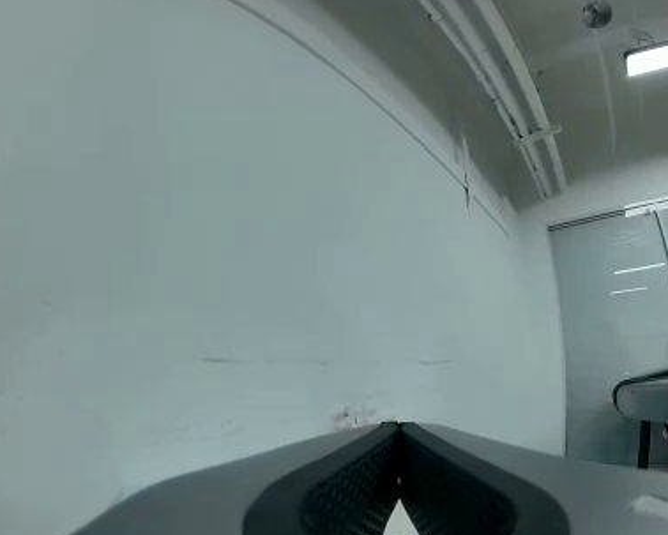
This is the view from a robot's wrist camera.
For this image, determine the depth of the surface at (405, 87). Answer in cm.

132.7 cm

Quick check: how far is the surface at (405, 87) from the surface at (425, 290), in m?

1.155 m

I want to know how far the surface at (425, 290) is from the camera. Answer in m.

0.988 m

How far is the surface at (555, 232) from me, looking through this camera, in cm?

191.0 cm

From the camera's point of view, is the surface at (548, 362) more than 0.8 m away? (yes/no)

Yes

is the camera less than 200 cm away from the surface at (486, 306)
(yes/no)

Yes

